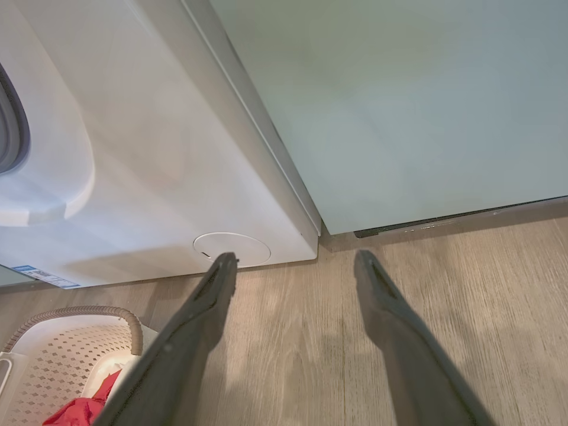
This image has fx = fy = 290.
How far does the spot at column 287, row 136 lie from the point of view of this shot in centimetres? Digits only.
24.0
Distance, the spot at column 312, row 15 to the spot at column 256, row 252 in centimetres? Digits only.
31.6
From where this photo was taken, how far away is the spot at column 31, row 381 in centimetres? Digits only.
43.1
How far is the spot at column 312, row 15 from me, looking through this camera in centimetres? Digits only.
16.4
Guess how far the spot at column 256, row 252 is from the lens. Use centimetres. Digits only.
42.4
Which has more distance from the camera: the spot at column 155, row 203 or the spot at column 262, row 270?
spot at column 262, row 270
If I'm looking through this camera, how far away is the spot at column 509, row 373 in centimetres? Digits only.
29.6
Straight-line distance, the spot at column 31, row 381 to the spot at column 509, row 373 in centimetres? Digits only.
64.3
